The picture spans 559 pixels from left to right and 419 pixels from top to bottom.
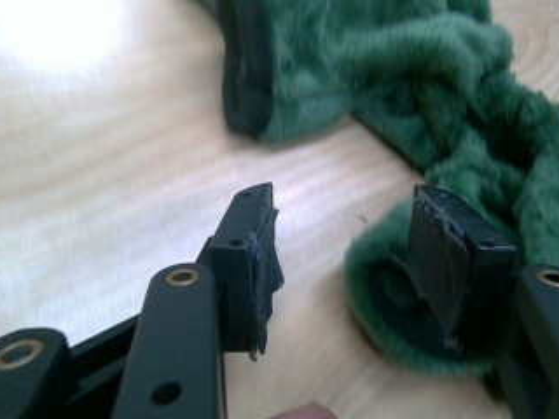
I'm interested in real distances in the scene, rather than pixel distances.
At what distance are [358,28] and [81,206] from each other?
0.133m

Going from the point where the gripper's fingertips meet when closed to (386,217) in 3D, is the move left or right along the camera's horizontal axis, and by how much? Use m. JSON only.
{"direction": "right", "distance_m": 0.018}

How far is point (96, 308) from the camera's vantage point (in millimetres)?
98

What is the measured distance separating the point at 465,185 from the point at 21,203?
14.3 cm

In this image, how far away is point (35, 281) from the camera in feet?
0.316

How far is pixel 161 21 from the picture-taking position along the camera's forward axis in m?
0.154

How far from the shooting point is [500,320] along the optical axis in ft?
0.236

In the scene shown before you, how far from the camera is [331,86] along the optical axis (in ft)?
0.518

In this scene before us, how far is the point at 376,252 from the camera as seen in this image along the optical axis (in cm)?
11.0

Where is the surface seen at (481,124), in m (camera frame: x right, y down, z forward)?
(0.089, -0.037, 0.160)

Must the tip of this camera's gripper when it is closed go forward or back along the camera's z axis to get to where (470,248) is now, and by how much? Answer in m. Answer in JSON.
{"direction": "back", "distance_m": 0.041}

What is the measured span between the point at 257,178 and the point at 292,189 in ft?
0.043

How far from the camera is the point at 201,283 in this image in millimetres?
68

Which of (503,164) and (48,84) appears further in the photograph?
(503,164)

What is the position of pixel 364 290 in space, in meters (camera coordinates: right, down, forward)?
(0.027, 0.026, 0.119)

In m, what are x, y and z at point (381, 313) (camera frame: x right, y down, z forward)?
(0.032, 0.032, 0.115)

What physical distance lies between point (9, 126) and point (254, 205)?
7.8 cm

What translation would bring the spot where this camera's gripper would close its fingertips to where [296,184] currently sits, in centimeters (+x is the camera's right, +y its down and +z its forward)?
(-1.1, -1.7, 2.6)

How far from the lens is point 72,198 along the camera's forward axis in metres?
0.109

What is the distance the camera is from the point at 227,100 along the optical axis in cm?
14.4

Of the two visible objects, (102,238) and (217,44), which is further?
(217,44)

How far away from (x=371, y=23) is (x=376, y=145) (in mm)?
56

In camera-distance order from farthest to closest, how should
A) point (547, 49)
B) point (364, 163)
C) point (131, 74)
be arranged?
point (547, 49) > point (364, 163) > point (131, 74)

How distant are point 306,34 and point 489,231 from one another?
0.362 feet

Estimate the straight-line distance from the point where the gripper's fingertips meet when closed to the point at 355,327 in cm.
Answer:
3.2

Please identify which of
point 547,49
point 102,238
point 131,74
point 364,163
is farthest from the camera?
point 547,49
